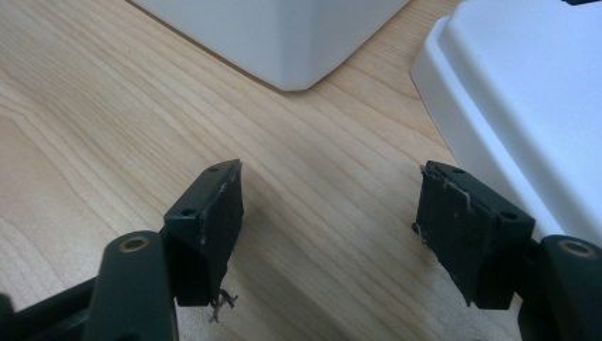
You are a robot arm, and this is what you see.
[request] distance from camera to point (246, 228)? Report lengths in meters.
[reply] 0.106 m
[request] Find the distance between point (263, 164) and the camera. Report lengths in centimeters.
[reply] 11.8 cm
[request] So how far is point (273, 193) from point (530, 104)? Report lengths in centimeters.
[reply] 8.9 cm
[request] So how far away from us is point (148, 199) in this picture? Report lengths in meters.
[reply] 0.111 m
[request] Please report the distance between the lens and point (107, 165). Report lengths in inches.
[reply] 4.6 in
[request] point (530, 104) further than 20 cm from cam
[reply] No
